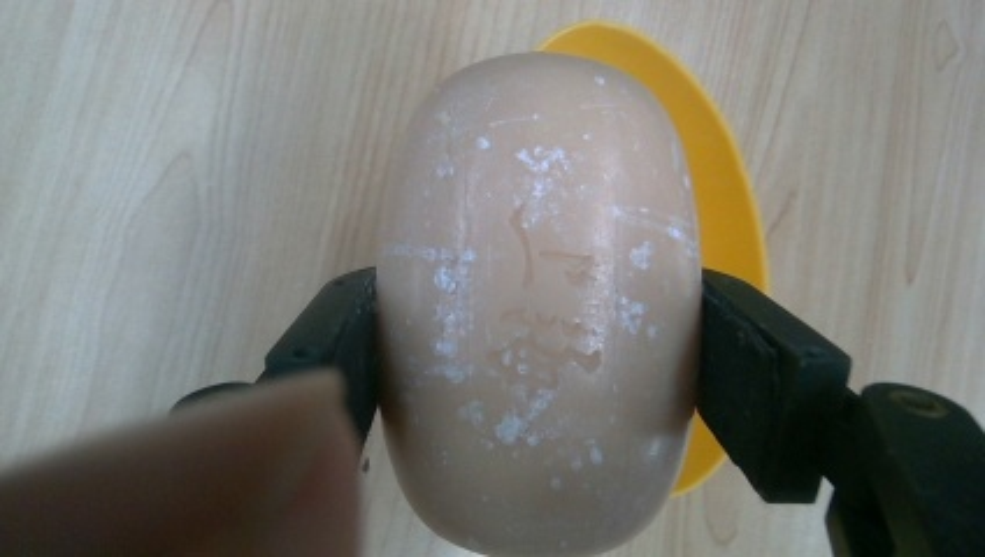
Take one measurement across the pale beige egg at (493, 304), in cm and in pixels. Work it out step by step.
Real size ~ 5.1 cm
Opposite edges: (379, 304), (698, 304)
Size in pixels = 698 - 379 = 319 px
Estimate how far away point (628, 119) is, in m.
0.081
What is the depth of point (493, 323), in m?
0.073
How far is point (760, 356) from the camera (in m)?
0.070
